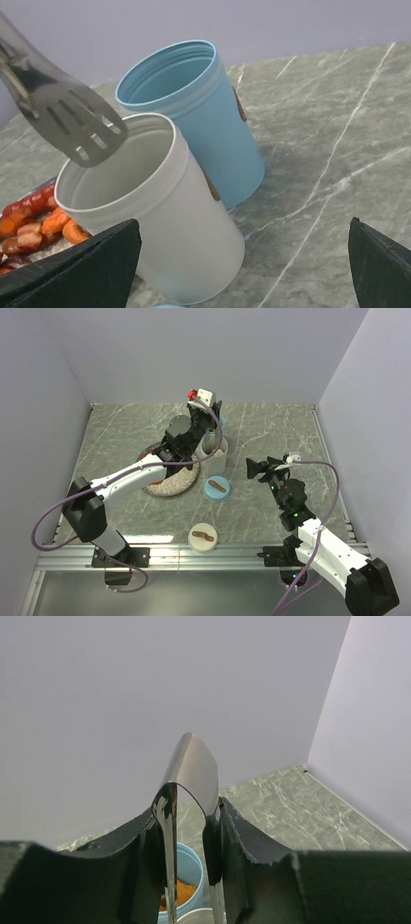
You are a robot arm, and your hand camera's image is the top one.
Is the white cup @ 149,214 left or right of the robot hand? Left.
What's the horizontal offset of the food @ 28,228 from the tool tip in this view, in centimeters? Left: 28.1 centimeters.
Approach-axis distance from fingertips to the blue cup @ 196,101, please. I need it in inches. Approximately 7.3 inches.
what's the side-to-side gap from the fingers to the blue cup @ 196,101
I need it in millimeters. Left: 48 millimeters.
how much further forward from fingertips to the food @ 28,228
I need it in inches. Approximately 6.6 inches.
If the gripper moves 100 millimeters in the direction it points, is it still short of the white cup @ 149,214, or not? No.
